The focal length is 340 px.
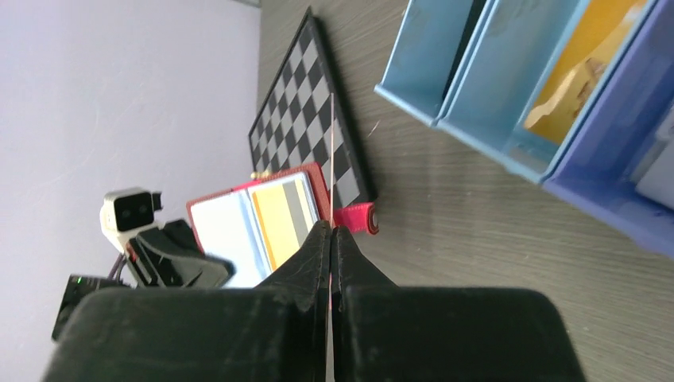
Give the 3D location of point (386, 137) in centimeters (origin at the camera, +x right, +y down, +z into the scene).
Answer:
(5.2, -5.9, 37.4)

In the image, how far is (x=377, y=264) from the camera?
0.384 meters

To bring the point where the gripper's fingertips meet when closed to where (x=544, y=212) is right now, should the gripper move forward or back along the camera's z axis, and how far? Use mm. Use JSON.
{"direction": "forward", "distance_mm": 82}

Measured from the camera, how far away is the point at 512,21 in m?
0.197

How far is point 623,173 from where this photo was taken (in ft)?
0.603

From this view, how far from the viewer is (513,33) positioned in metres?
0.202

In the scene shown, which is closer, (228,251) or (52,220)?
(228,251)

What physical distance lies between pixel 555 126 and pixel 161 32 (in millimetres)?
752

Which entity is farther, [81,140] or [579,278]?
[81,140]

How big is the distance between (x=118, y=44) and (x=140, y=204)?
0.463 m

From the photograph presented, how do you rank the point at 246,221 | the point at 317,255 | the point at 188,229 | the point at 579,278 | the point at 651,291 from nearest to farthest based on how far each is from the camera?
the point at 317,255 → the point at 651,291 → the point at 579,278 → the point at 246,221 → the point at 188,229

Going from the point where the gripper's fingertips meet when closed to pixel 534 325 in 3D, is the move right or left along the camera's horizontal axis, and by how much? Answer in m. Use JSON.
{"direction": "right", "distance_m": 0.021}

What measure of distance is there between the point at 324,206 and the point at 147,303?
9.40 inches

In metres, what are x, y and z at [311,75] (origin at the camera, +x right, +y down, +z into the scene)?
(-0.038, -0.165, 0.484)

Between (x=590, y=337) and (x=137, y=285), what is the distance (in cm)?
42.2

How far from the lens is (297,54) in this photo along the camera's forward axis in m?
0.523

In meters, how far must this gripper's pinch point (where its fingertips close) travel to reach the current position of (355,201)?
0.239

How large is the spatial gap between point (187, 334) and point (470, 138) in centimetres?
18.9

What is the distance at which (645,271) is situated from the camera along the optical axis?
0.186m

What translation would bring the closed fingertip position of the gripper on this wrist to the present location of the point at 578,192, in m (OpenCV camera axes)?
(0.109, -0.017, 0.001)

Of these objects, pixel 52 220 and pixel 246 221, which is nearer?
pixel 246 221

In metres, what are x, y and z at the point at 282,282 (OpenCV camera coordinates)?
(-0.013, 0.021, 0.081)

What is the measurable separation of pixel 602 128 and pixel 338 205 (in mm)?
291

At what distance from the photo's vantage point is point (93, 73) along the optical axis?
64.5 centimetres

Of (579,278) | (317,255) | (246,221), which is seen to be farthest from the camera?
(246,221)

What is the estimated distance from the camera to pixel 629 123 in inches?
6.45

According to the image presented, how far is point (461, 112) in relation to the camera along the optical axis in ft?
0.707
